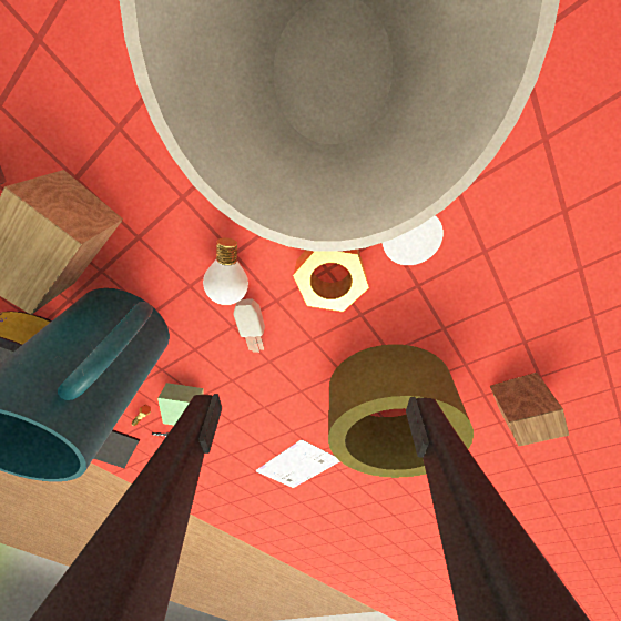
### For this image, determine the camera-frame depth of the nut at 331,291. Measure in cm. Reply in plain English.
It's 19.3 centimetres away.

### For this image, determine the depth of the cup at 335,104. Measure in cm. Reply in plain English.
It's 14.3 centimetres away.

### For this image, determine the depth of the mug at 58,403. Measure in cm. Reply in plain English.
It's 14.9 centimetres away.

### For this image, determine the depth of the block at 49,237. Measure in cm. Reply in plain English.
It's 15.3 centimetres away.

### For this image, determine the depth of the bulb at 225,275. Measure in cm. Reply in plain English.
It's 17.8 centimetres away.

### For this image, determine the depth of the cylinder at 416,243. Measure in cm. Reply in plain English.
It's 15.5 centimetres away.

